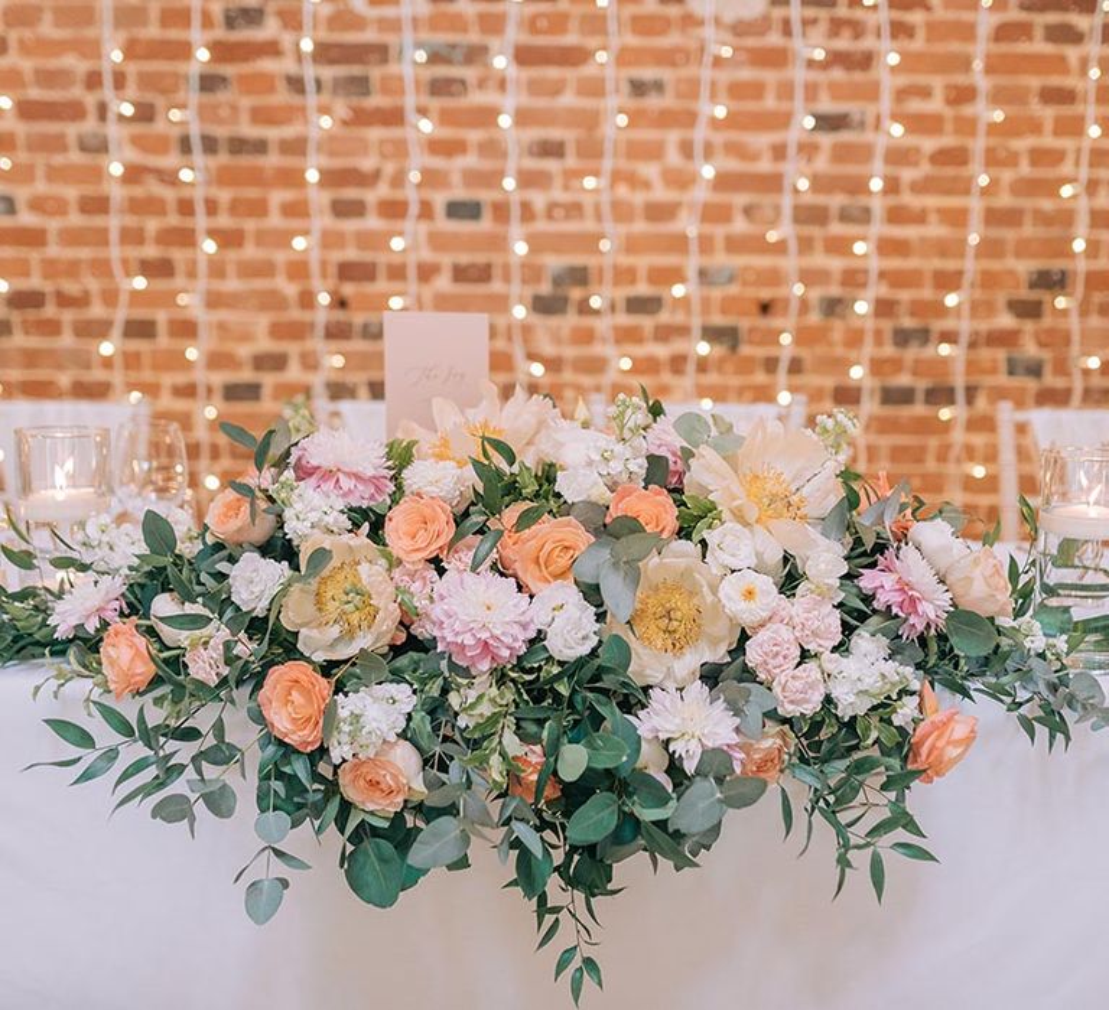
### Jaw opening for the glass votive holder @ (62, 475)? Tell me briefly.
Looks like 0.09 m.

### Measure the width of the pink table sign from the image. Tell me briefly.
Around 0.13 m, I'd say.

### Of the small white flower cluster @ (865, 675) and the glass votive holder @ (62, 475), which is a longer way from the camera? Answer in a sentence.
The glass votive holder is deeper.

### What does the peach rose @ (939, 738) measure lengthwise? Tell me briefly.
About 0.08 m.

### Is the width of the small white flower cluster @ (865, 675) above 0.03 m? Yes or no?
yes

